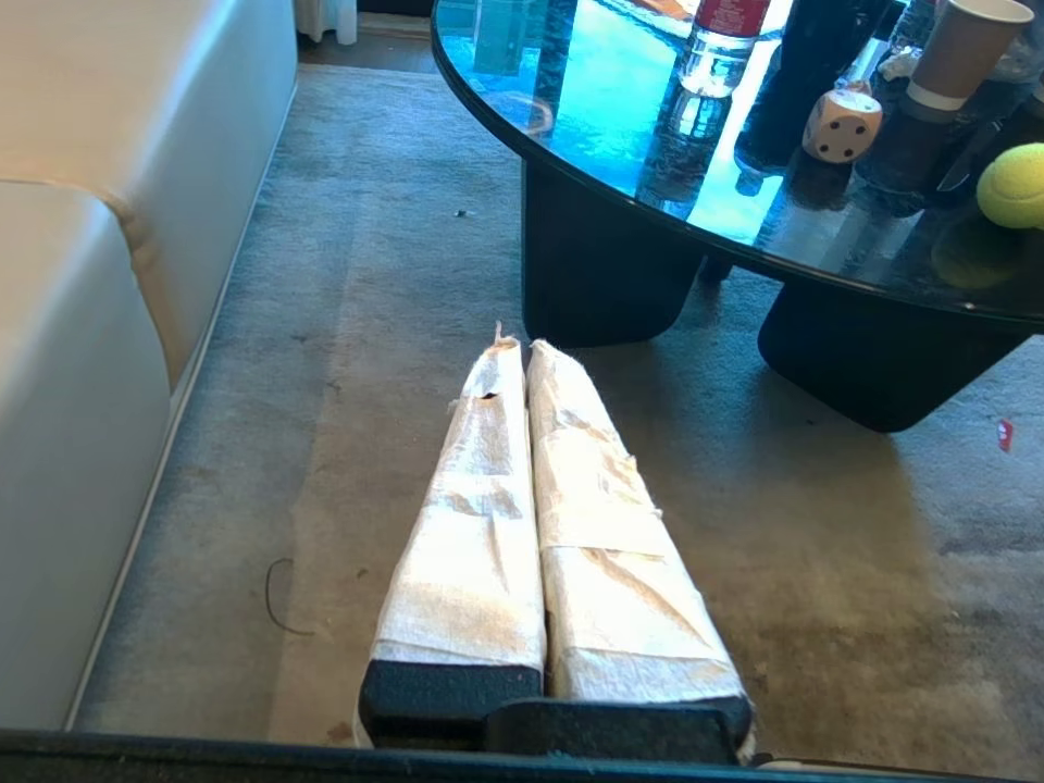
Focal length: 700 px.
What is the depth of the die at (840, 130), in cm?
58.8
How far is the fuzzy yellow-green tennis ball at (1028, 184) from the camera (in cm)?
56.2
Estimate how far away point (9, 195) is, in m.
0.53
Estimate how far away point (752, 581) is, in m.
0.83
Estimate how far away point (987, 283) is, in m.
0.53
